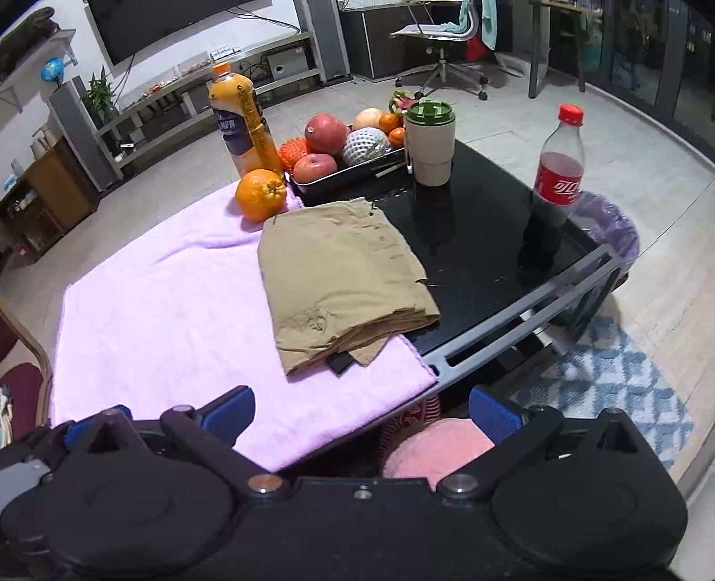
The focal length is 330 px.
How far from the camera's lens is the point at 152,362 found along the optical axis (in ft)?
1.503

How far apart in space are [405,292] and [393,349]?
74 mm

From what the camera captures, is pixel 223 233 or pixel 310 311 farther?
pixel 223 233

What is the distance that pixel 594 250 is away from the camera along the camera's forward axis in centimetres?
44.9

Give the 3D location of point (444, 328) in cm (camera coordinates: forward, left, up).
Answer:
(41.5, -10.2, -2.4)

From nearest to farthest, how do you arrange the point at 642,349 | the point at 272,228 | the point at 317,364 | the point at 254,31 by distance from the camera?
the point at 317,364
the point at 272,228
the point at 642,349
the point at 254,31

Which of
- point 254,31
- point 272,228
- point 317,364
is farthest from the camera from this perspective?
point 254,31

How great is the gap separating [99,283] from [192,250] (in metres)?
0.286

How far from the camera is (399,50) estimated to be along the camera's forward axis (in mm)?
1766

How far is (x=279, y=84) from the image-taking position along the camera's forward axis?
183.2cm

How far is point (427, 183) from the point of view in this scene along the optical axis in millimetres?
576

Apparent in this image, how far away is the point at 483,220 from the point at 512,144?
3.799ft

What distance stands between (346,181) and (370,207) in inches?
5.09

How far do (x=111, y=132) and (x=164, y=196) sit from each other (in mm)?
854

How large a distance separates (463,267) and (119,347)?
1.985 ft

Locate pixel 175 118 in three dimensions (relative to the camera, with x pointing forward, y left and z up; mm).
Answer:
(1738, 1295, 1307)

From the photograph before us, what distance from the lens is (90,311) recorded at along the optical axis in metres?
0.554

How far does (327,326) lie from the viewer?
0.402 meters

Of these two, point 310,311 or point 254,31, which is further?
point 254,31

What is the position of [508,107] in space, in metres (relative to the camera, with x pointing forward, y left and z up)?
(1.569, -0.852, 1.191)

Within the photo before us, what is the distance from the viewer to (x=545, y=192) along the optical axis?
0.362 m

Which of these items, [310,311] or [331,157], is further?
[331,157]

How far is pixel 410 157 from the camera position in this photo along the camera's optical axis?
55.4 cm
